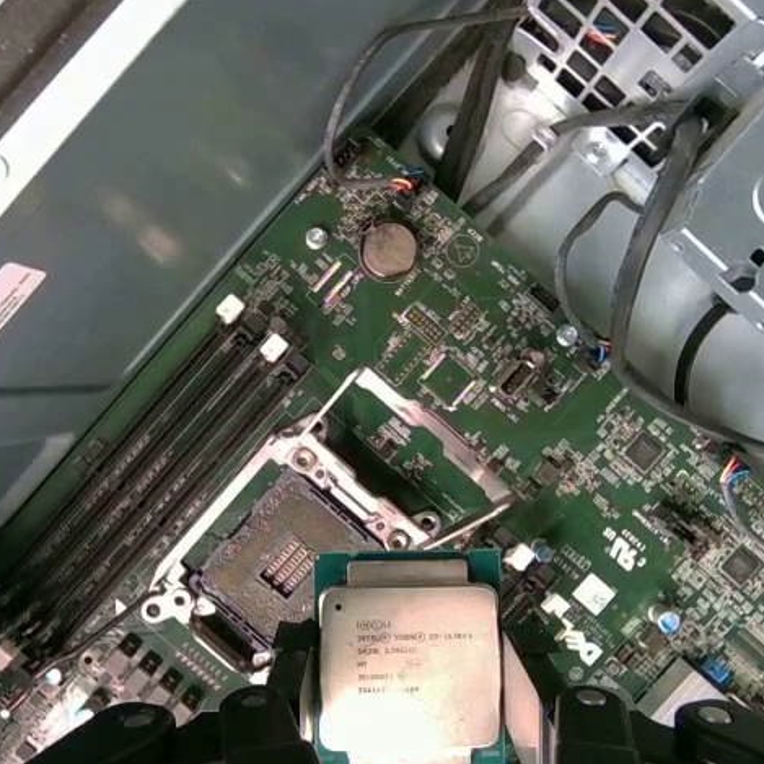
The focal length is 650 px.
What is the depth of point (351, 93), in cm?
21.2
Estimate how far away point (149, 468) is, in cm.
24.2
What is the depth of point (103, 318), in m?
0.185
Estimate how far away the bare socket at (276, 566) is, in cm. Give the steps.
True span ≈ 5.9 cm
Edge pixels: (227, 619), (335, 506)
Span in pixels = sqrt((335 - 227)^2 + (619 - 506)^2) = 156 px
Depth = focal length * true span / span in pixels = 650 * 5.9 / 156 = 24.6 cm
